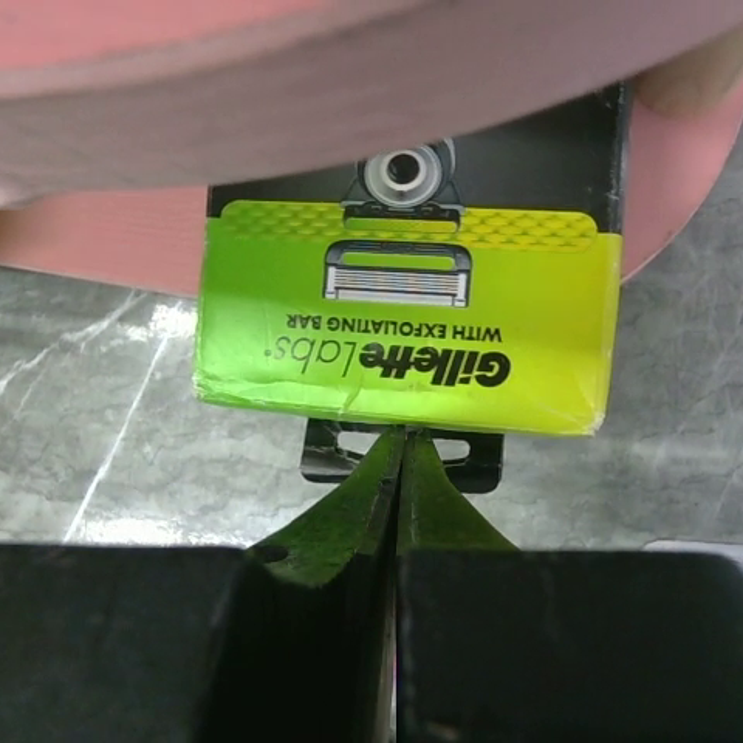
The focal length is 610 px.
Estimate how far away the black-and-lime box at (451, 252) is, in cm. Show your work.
Real size ≈ 9.6 cm
Endpoints: (208, 239), (619, 261)
Size in pixels = √((619 - 208)² + (261 - 239)²) = 412 px
Distance from the camera = focal length · real size / size in pixels = 610 · 9.6 / 412 = 14.2 cm
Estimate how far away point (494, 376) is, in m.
0.136
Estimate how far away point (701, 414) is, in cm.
20.5
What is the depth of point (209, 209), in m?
0.147
